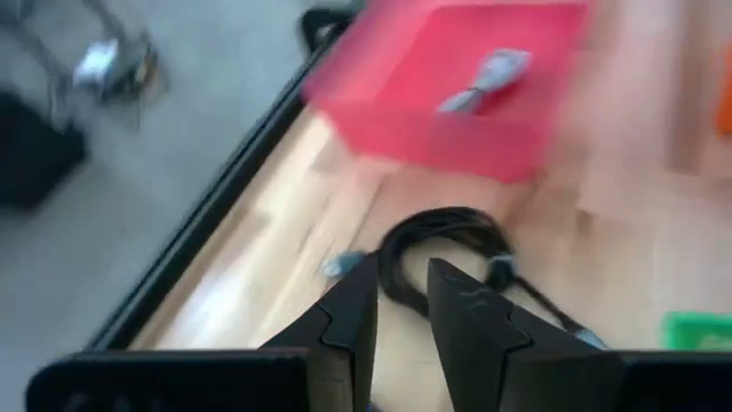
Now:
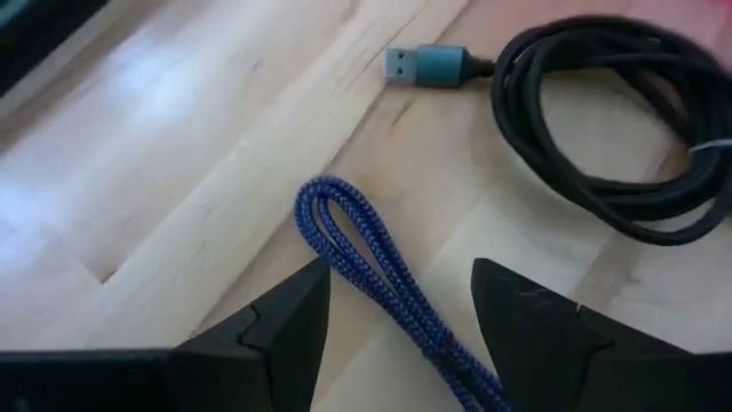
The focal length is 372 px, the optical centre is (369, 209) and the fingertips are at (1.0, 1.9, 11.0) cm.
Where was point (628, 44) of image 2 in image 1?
[441, 221]
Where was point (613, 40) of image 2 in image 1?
[431, 222]
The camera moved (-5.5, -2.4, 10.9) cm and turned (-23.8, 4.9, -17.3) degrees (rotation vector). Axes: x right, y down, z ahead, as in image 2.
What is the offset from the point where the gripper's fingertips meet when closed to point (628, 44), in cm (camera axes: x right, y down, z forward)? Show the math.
Same point in image 1: (441, 221)
Lens distortion: small
Corrected for the turn = (441, 221) rotated by (23.8, -4.9, 17.3) degrees = (429, 80)
Disparity in x = 429 - 628 = -199 px
Pixels from centre = 429 - 369 = 60 px
Depth = (focal length * move right - pixels from centre * move ahead) / disparity = (372 * (-5.5) - 60 * 10.9) / (-199) = (-2046 - 654) / (-199) = -2700 / (-199) = 13.6 cm
Right of the camera = (x - centre x) * depth / focal length = (628 - 369) * 13.6 / 372 = 9.5 cm
Down from the camera = (y - centre y) * depth / focal length = (44 - 209) * 13.6 / 372 = -6.0 cm
Offset = (right, down, depth) - fingertips = (9.5, -6.0, 13.6) - (1.0, 1.9, 11.0) = (8.5, -7.9, 2.6) cm
Between the fingers? no
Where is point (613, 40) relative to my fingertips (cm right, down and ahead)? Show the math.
Same point in image 1: (431, 222)
Lens distortion: small
Corrected for the turn = (431, 222) rotated by (23.8, -4.9, 17.3) degrees = (419, 78)
Disparity in x = 419 - 613 = -194 px
Pixels from centre = 419 - 369 = 50 px
Depth = (focal length * move right - pixels from centre * move ahead) / disparity = (372 * (-5.5) - 50 * 10.9) / (-194) = (-2046 - 545) / (-194) = -2591 / (-194) = 13.4 cm
Right of the camera: about 8.9 cm
Down from the camera: about -6.2 cm
Offset = (right, down, depth) - fingertips = (8.9, -6.2, 13.4) - (1.0, 1.9, 11.0) = (7.9, -8.1, 2.4) cm
Between the fingers? no
